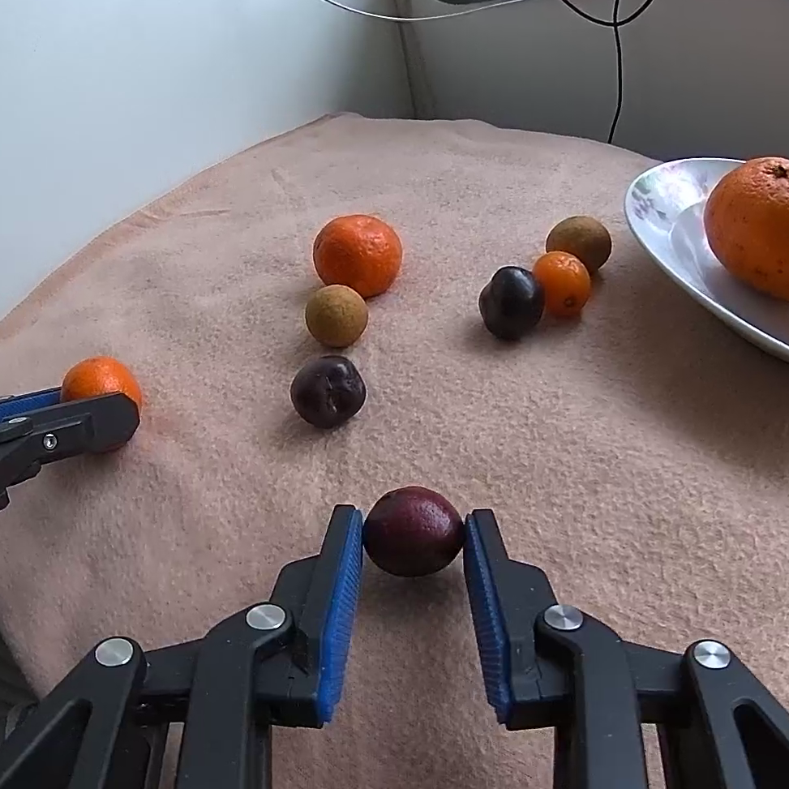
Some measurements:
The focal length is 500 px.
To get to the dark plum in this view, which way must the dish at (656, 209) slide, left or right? left
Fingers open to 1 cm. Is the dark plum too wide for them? yes
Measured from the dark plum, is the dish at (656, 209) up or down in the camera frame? up
